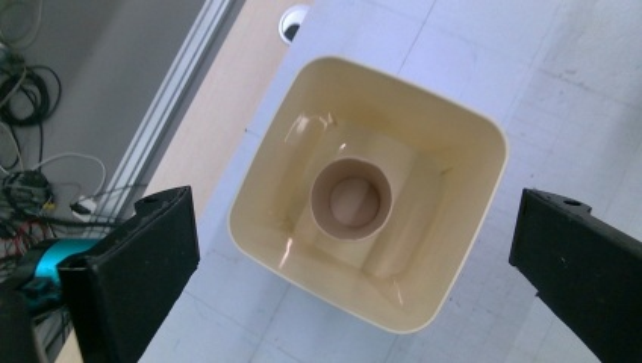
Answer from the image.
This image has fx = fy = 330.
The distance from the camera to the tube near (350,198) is 36 cm.
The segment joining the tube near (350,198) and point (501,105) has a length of 19 cm.
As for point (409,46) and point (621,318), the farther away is point (409,46).
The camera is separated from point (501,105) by 35 cm.
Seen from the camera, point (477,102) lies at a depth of 36 cm.
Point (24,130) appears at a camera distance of 120 cm.
